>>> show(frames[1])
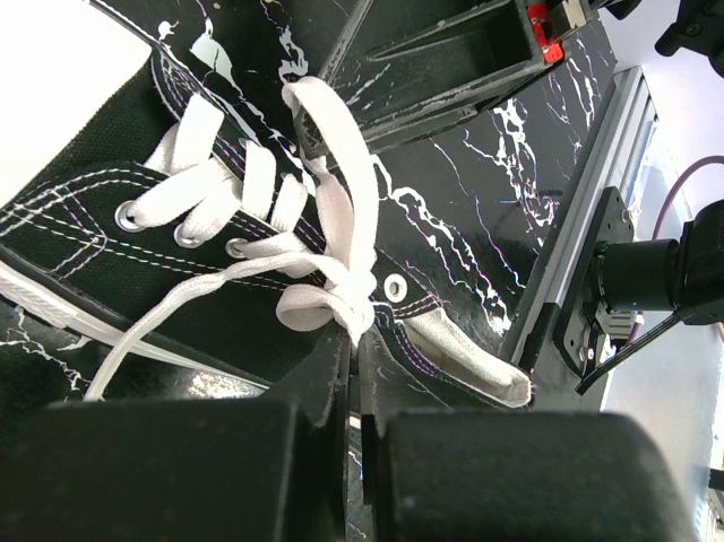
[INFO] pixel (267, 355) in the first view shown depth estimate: 6.5 inches
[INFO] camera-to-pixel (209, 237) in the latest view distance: 5.3 inches
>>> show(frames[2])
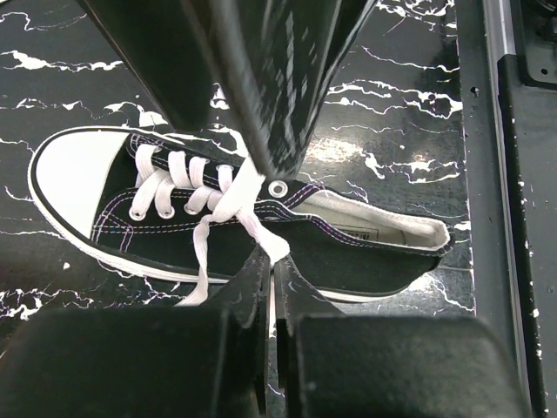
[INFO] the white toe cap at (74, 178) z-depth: 7.9 inches
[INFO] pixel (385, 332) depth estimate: 1.3 inches
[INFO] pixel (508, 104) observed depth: 11.5 inches
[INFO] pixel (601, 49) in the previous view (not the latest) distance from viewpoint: 18.6 inches
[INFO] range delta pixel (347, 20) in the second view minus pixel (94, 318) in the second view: 1.8 inches
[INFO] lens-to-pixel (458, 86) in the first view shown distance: 5.5 inches
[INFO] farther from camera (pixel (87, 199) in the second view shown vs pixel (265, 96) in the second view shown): Pixel (87, 199) in the second view shown
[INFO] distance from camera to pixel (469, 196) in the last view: 10.8 inches
